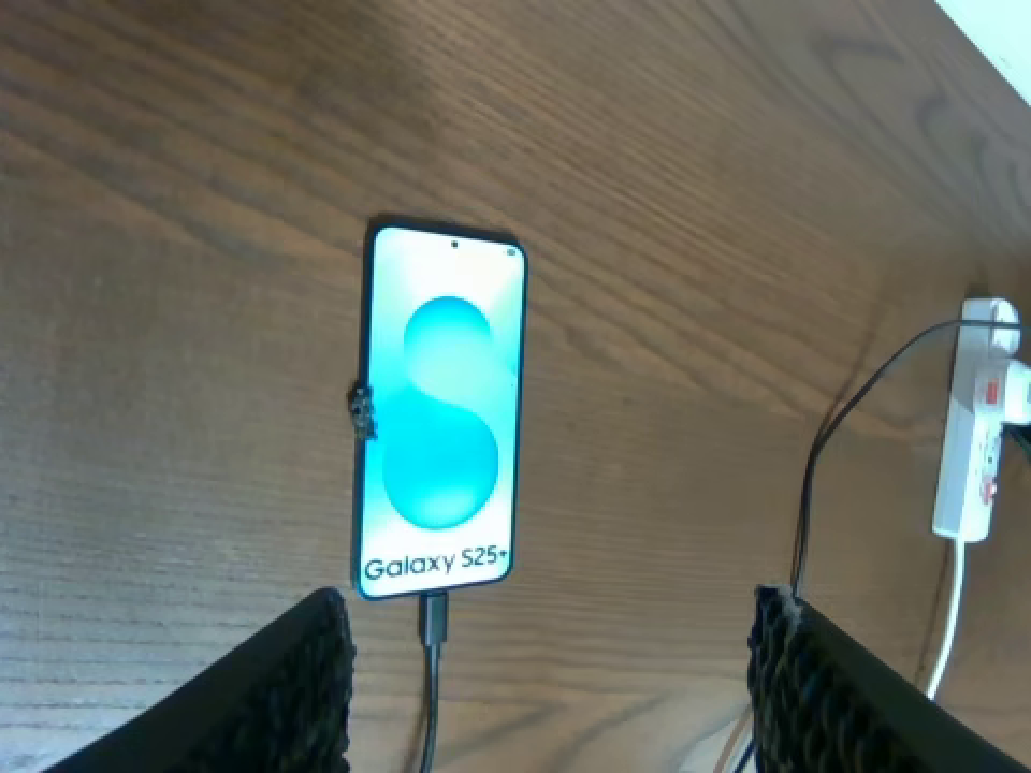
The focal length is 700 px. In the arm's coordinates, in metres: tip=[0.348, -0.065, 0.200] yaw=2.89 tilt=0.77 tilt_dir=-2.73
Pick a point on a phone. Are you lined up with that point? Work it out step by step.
Phone: pixel (441, 355)
Where the gripper would land if it went straight down: (223, 467)
Offset right in the image ~ 0.084 m
Offset up in the image ~ 0.044 m
Image right, in the arm's axes = (cos(yaw), sin(yaw)) = (cos(2.89), sin(2.89)) = (-0.969, 0.249)
Image up, in the arm's axes = (-sin(yaw), cos(yaw)) = (-0.249, -0.969)
Move = offset right * image right + offset up * image up = 0.084 * (-0.969, 0.249) + 0.044 * (-0.249, -0.969) = (-0.092, -0.022) m
Goal = tip + move = (0.348, -0.065) + (-0.092, -0.022) = (0.256, -0.087) m
Length of the move = sqrt((-0.092)**2 + (-0.022)**2) = 0.095 m
Lined up (within 0.02 m)? 0.095 >= 0.02, so no
